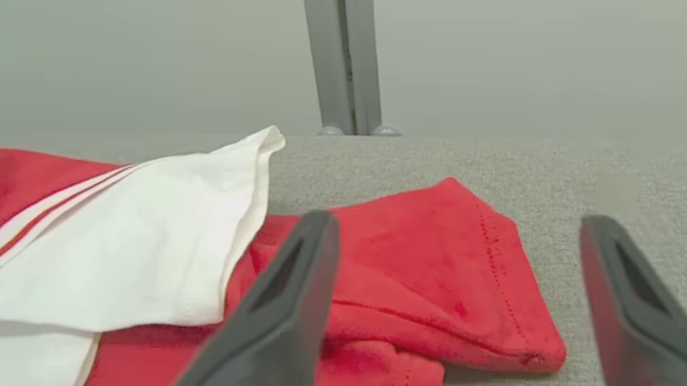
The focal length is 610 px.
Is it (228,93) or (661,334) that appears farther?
(228,93)

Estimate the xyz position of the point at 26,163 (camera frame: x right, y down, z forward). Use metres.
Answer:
(-0.162, -0.015, 0.341)

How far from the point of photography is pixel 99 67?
79.7 centimetres

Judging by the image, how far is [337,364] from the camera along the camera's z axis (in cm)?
22.5

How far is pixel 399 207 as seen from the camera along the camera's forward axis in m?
0.28

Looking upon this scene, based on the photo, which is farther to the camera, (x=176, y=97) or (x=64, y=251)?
(x=176, y=97)

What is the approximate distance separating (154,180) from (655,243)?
0.847ft

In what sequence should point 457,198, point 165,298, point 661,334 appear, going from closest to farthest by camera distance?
point 661,334 < point 165,298 < point 457,198

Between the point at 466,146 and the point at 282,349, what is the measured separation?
35.8 cm

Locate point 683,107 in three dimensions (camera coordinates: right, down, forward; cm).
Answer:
(40.8, -10.3, 68.0)

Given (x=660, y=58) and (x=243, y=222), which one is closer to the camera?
(x=243, y=222)

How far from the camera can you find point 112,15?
758mm

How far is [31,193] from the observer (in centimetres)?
32.3

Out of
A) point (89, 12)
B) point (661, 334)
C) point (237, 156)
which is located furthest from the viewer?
point (89, 12)

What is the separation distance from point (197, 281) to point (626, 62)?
1.941 feet

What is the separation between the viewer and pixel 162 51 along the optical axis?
0.77 m

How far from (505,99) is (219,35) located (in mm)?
348

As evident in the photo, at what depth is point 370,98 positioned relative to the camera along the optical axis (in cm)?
75.6

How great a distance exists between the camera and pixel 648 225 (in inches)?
12.29

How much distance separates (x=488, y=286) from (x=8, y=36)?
75.6cm

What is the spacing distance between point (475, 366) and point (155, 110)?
0.67 meters

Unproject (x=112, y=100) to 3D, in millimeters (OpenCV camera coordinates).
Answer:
(-288, -117, 818)

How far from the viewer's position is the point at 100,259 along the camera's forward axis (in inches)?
11.08
